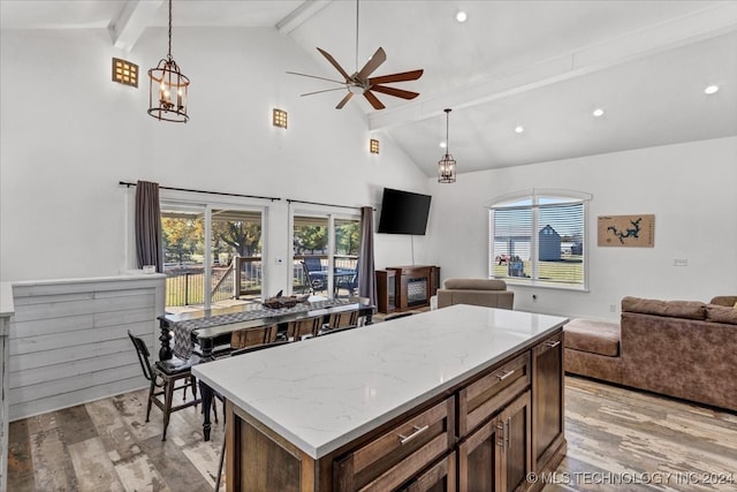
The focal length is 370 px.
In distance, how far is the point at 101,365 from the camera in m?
3.67

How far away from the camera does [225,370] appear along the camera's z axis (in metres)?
1.54

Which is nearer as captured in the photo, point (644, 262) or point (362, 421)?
point (362, 421)

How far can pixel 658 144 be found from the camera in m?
6.09

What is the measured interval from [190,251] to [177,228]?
0.35 metres

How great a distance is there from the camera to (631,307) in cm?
362

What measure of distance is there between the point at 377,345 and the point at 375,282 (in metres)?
5.57

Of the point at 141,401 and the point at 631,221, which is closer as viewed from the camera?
the point at 141,401

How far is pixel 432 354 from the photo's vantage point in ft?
5.73

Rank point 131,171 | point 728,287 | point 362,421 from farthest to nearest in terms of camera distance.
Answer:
point 728,287
point 131,171
point 362,421

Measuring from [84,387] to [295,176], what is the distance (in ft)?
12.9

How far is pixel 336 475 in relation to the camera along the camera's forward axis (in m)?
1.02

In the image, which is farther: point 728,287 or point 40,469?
point 728,287

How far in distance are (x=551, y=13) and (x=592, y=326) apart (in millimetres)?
3732

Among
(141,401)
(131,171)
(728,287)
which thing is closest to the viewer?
(141,401)

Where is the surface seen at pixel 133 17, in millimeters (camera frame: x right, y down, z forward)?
(-2346, -2271, 3734)

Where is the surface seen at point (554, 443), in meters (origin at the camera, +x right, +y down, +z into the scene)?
(1.20, 1.28, 2.43)

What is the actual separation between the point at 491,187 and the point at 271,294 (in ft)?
16.8

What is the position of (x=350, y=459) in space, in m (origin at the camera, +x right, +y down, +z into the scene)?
(-0.05, 0.59, 1.05)

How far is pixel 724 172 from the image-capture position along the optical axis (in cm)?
560

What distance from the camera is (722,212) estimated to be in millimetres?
5590

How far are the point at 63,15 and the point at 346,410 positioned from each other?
4737 millimetres

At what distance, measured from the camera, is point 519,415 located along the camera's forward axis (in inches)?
76.6
